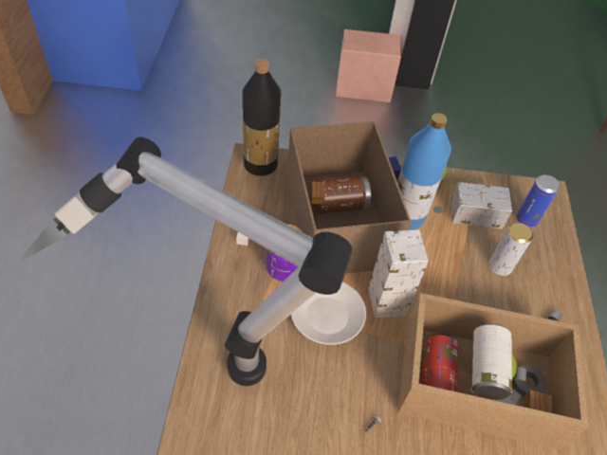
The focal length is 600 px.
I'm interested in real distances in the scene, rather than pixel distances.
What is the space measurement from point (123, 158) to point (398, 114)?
1.74 meters

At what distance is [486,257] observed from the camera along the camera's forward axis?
1390 mm

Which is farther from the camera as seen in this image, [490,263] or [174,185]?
[490,263]

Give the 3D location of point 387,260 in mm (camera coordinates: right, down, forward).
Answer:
(159, 62, 1143)

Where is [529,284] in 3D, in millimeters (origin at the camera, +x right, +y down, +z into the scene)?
(503, 128, 1352)

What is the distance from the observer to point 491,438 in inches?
44.59

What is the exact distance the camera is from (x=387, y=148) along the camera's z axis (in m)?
2.45

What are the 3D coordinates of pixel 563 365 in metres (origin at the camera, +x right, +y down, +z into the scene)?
(0.495, 0.263, 1.159)

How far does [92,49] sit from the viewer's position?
242.0 cm

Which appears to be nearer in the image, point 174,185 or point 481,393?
point 174,185

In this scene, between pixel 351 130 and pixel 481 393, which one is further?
pixel 351 130

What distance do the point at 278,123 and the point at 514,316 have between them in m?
0.66

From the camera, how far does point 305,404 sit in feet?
3.76

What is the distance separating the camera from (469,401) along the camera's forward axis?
1.05 meters

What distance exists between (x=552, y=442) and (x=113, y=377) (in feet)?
4.02

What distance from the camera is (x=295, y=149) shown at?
4.343 ft

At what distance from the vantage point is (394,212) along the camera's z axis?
1311mm

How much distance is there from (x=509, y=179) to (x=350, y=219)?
44.3 cm

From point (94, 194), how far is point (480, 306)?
75.7 cm

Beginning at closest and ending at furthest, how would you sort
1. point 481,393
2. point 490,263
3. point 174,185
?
point 174,185 < point 481,393 < point 490,263

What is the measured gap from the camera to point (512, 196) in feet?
4.96

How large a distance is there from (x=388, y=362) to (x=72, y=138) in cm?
172.2

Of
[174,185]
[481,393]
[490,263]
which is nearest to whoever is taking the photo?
[174,185]
